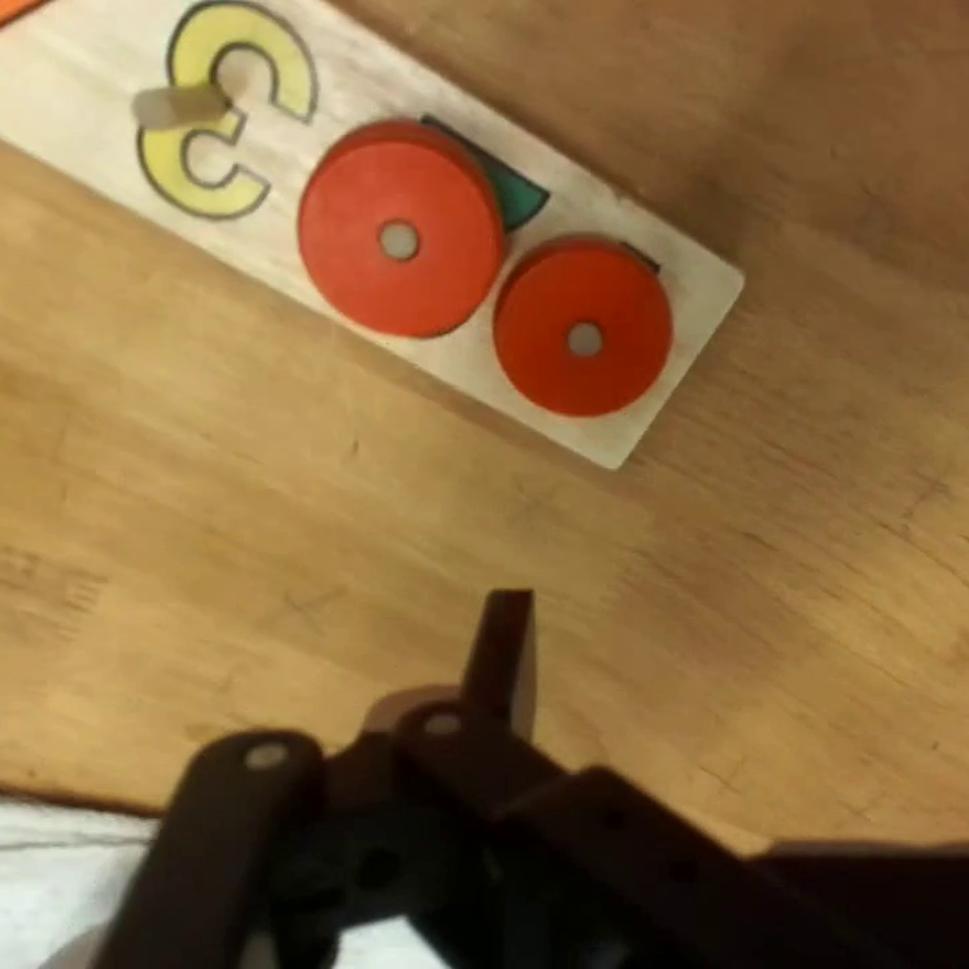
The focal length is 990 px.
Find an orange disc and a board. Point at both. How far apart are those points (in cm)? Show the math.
Orange disc: at (400, 226), depth ≈ 17.9 cm
Board: at (35, 65), depth ≈ 18.8 cm
Offset in the image plane ≈ 7.9 cm
Depth offset = 18.8 − 17.9 = 0.9 cm
Distance = √(offset in the image plane² + depth offset²) = √(7.9² + 0.9²) = 8.0 cm
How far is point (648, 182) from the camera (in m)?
0.210
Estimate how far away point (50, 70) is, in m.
0.189
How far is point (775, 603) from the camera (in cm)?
25.8
